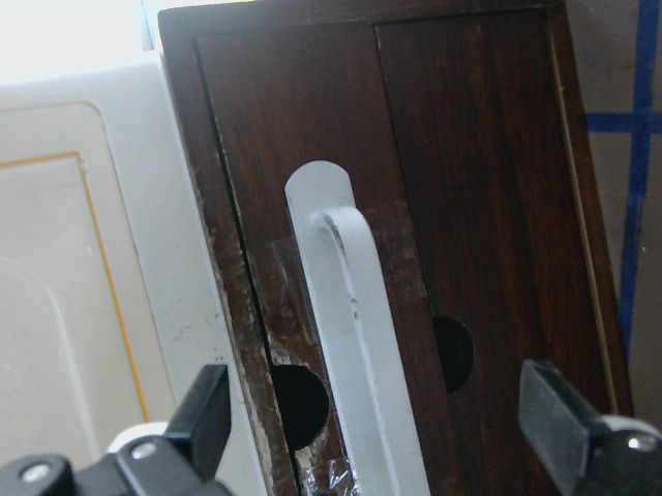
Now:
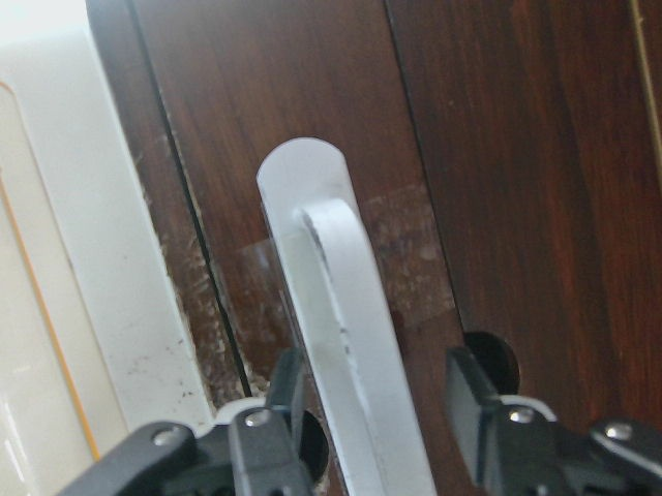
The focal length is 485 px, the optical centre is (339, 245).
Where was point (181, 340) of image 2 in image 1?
[217, 314]
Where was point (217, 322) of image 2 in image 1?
[249, 300]
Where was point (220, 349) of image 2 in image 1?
[250, 321]
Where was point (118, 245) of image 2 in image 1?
[173, 236]
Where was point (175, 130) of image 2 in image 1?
[225, 149]
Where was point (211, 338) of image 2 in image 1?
[243, 312]
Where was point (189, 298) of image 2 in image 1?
[229, 279]
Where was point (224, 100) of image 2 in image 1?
[263, 129]
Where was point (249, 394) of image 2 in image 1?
[270, 357]
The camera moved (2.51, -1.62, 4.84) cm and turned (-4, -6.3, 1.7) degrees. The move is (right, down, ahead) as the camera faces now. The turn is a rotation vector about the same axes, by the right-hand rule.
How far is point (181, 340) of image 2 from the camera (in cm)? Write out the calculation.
In image 1: (217, 314)
Lens distortion: small
Without the rotation = (217, 314) rotated by (4, 6.3, -1.7) degrees = (275, 281)
Parallax in x = 275 - 181 = 94 px
Pixels from centre = 275 - 339 = -64 px
Depth = (focal length × move right - pixels from centre × move ahead) / parallax = (485 × 2.51 - (-64) × 4.84) / 94 = (1217.35 - (-309.76)) / 94 = 1527.11 / 94 = 16.2 cm
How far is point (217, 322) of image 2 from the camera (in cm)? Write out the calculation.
In image 1: (249, 300)
Lens distortion: small
Without the rotation = (249, 300) rotated by (4, 6.3, -1.7) degrees = (305, 267)
Parallax in x = 305 - 217 = 88 px
Pixels from centre = 305 - 339 = -34 px
Depth = (focal length × move right - pixels from centre × move ahead) / parallax = (485 × 2.51 - (-34) × 4.84) / 88 = (1217.35 - (-164.56)) / 88 = 1381.91 / 88 = 15.7 cm
